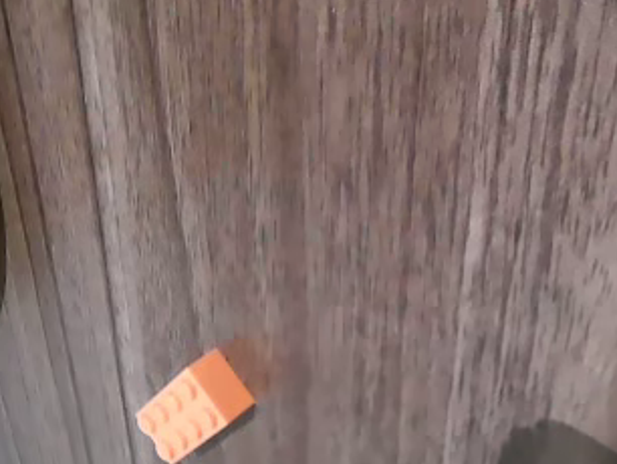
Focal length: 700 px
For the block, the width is 0.017 metres.
